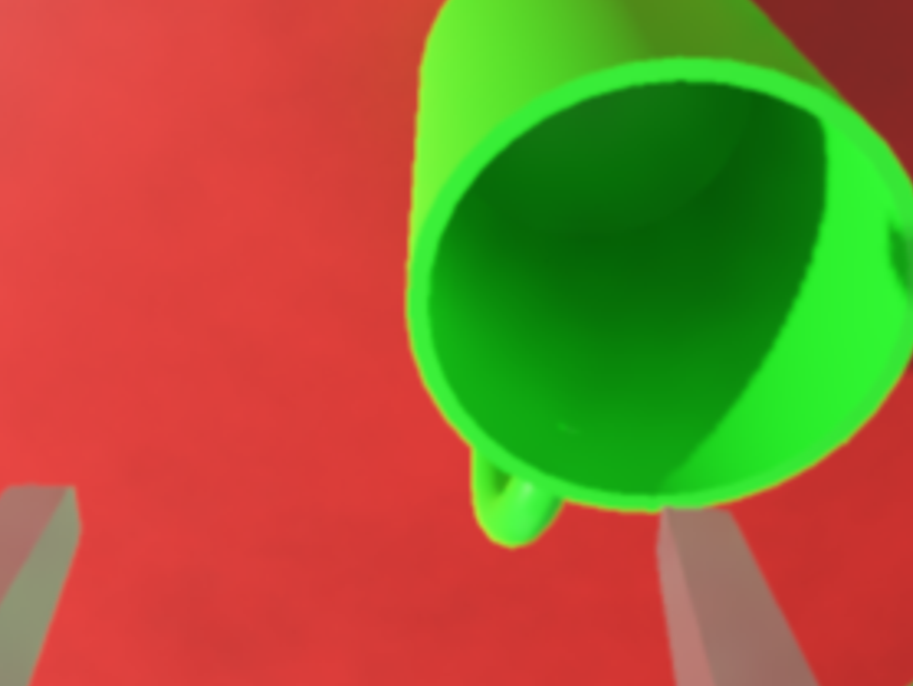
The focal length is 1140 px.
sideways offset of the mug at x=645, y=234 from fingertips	5.3 centimetres right.
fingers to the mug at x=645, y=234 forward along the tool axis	13.9 centimetres.
